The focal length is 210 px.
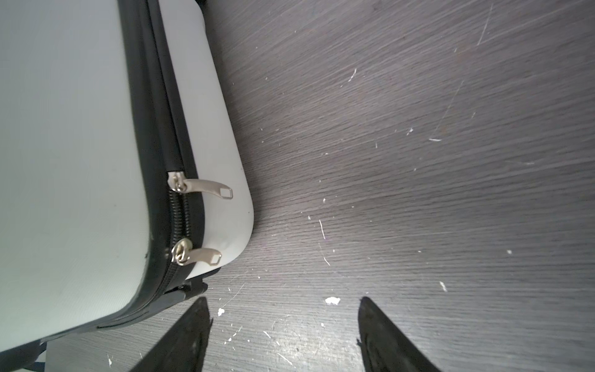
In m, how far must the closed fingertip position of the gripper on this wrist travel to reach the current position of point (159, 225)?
0.09

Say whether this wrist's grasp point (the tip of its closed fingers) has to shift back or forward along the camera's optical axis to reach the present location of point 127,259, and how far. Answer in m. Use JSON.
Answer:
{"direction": "forward", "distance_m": 0.024}

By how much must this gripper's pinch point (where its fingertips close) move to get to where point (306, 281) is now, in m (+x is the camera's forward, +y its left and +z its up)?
(0.096, -0.020, -0.030)

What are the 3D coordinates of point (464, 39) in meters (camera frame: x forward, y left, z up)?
(0.152, -0.131, 0.101)

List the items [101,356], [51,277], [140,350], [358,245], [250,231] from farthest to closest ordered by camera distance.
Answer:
[101,356]
[140,350]
[250,231]
[358,245]
[51,277]

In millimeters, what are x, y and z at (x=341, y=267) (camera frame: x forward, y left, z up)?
(176, -47, -64)

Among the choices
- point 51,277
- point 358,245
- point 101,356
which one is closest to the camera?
point 51,277

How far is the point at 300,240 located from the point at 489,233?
135 millimetres

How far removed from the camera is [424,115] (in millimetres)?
159

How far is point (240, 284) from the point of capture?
228 millimetres

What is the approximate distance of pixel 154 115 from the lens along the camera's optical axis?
0.14 m

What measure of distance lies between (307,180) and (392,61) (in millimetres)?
119

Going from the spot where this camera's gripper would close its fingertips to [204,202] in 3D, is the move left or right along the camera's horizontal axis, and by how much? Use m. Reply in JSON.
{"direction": "left", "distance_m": 0.061}

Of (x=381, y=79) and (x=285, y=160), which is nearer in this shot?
(x=381, y=79)

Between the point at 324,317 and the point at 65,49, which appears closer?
the point at 65,49

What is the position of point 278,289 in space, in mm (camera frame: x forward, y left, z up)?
(204, 8, -94)

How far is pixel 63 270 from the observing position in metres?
0.10

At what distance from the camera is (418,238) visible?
152 mm

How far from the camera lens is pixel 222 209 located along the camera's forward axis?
0.18m

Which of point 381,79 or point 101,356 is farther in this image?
point 101,356

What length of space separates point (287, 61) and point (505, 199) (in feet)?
0.72

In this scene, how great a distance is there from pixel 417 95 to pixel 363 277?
141 millimetres

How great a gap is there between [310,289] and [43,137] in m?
0.20

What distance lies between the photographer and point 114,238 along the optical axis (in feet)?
0.38

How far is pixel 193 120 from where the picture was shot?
0.576 ft

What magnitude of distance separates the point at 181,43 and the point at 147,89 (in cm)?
8.8

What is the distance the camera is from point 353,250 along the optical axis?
17.4cm
